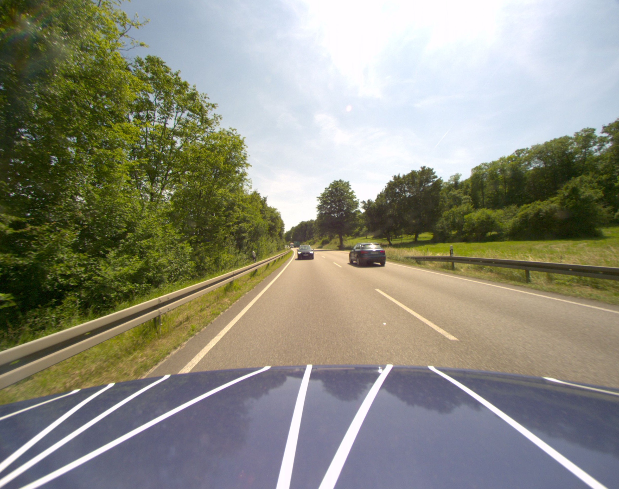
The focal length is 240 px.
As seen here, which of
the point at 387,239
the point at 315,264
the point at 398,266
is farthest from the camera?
the point at 387,239

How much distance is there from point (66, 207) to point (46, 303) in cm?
237

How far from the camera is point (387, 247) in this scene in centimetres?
1391

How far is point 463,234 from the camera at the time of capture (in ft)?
155

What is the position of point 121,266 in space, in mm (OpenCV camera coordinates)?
(-4837, 560, 6101)

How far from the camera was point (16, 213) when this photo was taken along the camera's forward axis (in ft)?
16.0

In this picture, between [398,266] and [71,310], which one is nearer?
[71,310]

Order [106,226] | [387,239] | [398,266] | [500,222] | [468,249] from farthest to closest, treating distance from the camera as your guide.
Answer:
[387,239] → [500,222] → [468,249] → [398,266] → [106,226]

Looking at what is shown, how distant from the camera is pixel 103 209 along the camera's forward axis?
7173 mm

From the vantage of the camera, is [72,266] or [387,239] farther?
[387,239]

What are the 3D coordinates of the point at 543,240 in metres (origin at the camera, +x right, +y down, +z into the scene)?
(33.38, -0.50, 33.69)

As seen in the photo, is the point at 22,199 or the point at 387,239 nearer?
the point at 22,199

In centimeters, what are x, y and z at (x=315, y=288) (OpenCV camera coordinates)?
(25, 167, 899)

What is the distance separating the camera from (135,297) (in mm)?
7001

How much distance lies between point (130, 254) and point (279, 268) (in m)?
10.7

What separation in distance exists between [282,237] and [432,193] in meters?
37.9

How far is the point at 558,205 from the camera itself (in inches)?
1375

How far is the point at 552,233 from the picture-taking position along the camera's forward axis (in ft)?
117

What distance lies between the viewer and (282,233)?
201ft

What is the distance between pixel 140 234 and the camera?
7.03 m

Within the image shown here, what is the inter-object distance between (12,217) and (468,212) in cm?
5716

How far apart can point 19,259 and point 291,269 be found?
12207mm

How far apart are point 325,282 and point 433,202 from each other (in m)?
52.1
